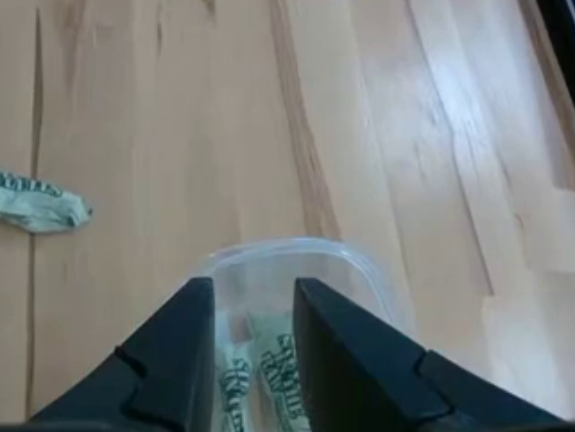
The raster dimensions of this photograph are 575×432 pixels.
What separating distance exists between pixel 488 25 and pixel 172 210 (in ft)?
0.917

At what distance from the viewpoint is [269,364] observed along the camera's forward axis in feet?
0.750

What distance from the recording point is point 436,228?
31.1 cm

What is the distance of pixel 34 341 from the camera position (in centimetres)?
19.0

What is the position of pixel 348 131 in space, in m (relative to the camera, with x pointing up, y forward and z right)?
(0.043, 0.305, 0.030)

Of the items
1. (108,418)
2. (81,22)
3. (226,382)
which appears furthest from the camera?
(81,22)

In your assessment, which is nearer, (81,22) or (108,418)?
(108,418)

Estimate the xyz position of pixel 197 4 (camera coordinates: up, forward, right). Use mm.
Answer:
(104, 284, -45)

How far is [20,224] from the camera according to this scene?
0.197 m

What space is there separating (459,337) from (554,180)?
0.144 meters

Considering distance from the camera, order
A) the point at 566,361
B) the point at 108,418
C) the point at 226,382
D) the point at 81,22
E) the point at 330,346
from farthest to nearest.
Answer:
the point at 566,361 → the point at 81,22 → the point at 226,382 → the point at 330,346 → the point at 108,418

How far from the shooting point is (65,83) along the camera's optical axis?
231 mm

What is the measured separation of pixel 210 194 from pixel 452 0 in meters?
0.245

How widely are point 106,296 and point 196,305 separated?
130 mm

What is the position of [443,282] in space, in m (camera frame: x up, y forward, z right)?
(-0.032, 0.300, 0.075)

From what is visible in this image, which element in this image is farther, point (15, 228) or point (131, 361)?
point (15, 228)

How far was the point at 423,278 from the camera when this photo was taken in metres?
0.294

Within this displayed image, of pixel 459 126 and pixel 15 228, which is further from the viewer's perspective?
pixel 459 126

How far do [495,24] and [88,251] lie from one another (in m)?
0.328

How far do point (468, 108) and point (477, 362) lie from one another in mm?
153

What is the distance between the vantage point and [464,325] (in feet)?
0.972

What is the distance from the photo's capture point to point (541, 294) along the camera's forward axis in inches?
13.14

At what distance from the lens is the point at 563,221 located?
369mm
